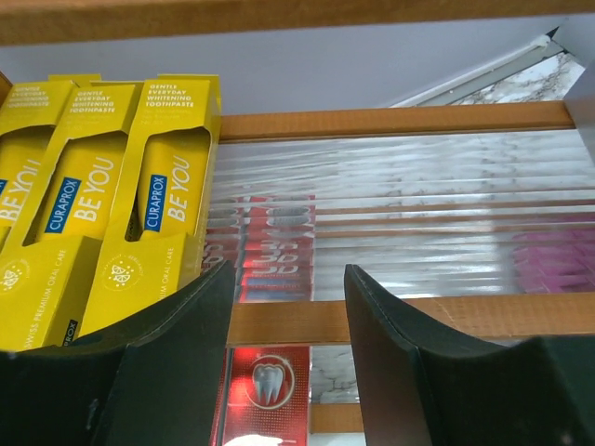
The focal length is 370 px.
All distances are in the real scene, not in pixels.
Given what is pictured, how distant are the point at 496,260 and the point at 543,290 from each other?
6.5 cm

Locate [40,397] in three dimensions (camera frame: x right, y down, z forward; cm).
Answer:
(-3.3, 2.2, 4.6)

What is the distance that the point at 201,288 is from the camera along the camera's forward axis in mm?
113

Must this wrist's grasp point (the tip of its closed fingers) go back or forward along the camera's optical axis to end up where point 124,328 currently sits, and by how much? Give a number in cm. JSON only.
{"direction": "back", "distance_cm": 6.6}

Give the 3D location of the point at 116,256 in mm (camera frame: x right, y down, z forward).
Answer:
(-76, 12, 150)

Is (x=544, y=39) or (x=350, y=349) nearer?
(x=350, y=349)

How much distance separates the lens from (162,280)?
148 millimetres

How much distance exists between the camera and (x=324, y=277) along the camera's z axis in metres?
0.344

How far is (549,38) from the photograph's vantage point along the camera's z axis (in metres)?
0.489

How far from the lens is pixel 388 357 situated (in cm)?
7.9

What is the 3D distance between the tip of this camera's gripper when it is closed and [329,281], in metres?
0.198

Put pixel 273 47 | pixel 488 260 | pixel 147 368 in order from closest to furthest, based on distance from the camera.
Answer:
pixel 147 368 → pixel 273 47 → pixel 488 260

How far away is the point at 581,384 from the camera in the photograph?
0.032m

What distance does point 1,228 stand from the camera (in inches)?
6.39

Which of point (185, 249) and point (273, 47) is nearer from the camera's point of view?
point (185, 249)

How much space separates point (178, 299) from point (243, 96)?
27.4 centimetres

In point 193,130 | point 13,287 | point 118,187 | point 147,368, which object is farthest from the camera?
point 193,130

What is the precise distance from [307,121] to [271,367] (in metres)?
0.167

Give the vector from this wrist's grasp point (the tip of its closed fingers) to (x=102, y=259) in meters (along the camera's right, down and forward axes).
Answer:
(-0.076, -0.005, 0.001)

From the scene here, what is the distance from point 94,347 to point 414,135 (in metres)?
0.206

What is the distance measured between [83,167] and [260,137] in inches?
3.85

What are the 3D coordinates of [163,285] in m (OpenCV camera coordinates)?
(-0.055, 0.024, 0.146)

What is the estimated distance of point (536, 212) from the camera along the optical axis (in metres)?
0.360

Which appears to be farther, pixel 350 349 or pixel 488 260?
pixel 488 260

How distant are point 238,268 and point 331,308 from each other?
13.0 centimetres

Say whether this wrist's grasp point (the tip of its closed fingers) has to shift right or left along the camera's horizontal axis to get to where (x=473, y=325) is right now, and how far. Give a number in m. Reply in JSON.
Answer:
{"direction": "right", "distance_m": 0.086}

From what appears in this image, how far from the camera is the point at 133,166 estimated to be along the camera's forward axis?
174 millimetres
